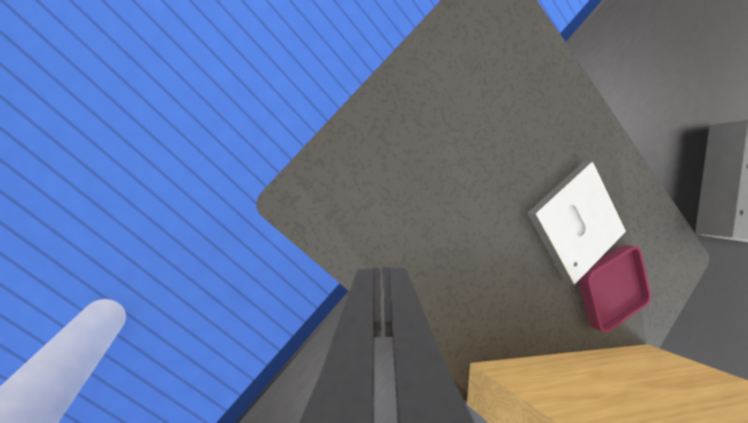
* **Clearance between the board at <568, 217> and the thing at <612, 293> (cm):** 0.4 centimetres
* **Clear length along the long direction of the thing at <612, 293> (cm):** 6.8 centimetres
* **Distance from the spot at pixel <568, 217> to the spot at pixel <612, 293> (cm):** 10.1 centimetres
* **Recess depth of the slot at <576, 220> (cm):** 0.3 centimetres
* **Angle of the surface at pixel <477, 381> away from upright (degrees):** 0 degrees
